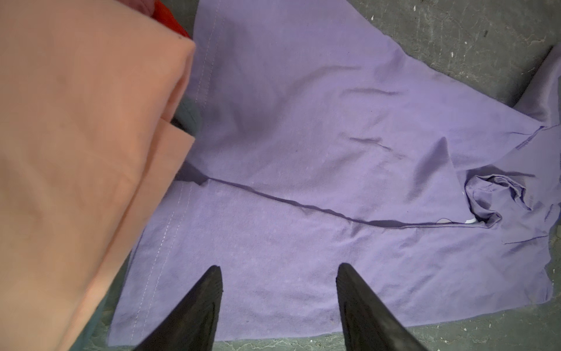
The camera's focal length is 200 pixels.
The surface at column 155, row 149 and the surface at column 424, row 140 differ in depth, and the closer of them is the surface at column 155, row 149.
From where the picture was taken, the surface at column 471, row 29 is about 24.0 cm away.
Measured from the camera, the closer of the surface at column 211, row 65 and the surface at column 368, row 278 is the surface at column 211, row 65.
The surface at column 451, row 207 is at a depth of 25.1 cm.
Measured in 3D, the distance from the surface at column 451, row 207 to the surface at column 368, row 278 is 14.1 cm.
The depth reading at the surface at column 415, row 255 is 23.9 cm.
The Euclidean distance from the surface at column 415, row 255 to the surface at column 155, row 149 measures 28.8 cm.
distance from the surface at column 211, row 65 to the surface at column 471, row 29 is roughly 31.1 cm
